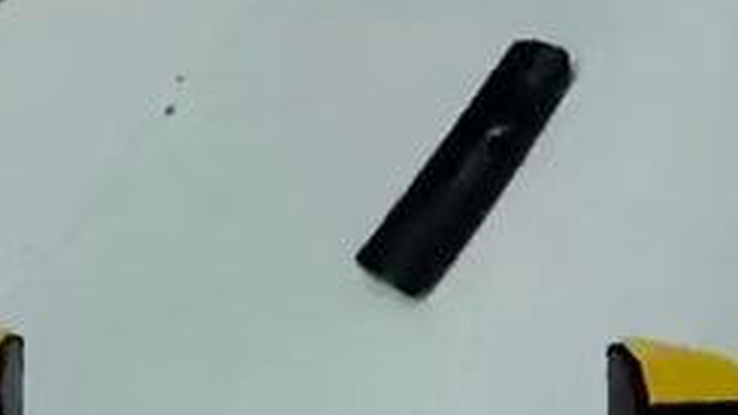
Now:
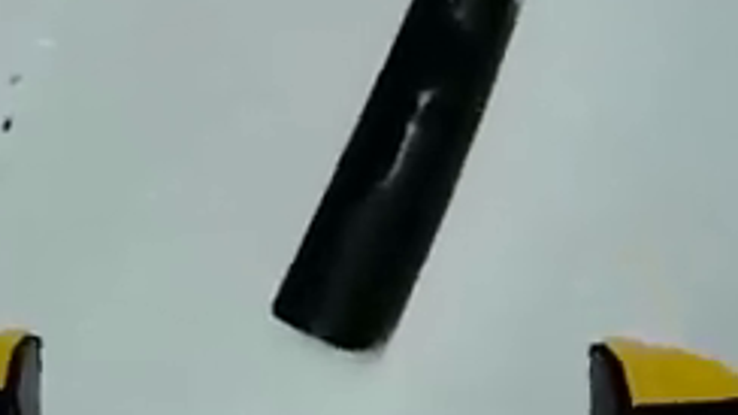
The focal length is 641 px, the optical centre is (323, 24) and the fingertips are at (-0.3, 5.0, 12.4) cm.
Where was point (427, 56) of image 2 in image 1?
[500, 103]
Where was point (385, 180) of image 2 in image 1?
[455, 180]
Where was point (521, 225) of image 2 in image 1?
[544, 227]
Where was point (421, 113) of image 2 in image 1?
[489, 141]
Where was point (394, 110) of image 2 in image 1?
[470, 136]
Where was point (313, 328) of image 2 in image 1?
[385, 273]
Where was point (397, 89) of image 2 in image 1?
[475, 122]
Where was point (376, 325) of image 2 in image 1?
[429, 279]
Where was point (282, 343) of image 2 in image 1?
[355, 287]
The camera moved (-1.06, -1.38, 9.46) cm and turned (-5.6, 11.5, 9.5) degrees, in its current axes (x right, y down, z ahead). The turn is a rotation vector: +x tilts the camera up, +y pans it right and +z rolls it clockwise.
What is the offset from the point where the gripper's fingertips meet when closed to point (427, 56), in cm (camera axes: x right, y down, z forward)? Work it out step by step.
In image 1: (500, 103)
Lens distortion: too large to triangulate
Depth by eye ~ 23.3 cm
Right of the camera = (x - centre x) * depth / focal length = (427 - 323) * 23.3 / 641 = 3.8 cm
Down from the camera = (y - centre y) * depth / focal length = (56 - 24) * 23.3 / 641 = 1.2 cm
Offset = (right, down, depth) - fingertips = (3.8, 1.2, 23.3) - (-0.3, 5.0, 12.4) = (4.1, -3.8, 10.9) cm
Between the fingers? no
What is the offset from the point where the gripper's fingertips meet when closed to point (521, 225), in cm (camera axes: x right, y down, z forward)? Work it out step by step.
In image 1: (544, 227)
Lens distortion: large, but it mostly cancels out here
Corrected for the turn = (544, 227) rotated by (5.6, -11.5, -9.5) degrees = (428, 126)
Shift in y = 126 - 225 = -99 px
Pixels from centre = 126 - 24 = 102 px
Depth = (focal length * move down - pixels from centre * move ahead) / shift = (641 * (-1.38) - 102 * 9.46) / (-99) = (-884.58 - 964.92) / (-99) = -1849.5 / (-99) = 18.7 cm
Right of the camera ~ 6.2 cm
Down from the camera ~ 6.3 cm
Offset = (right, down, depth) - fingertips = (6.2, 6.3, 18.7) - (-0.3, 5.0, 12.4) = (6.5, 1.3, 6.3) cm
Between the fingers? no
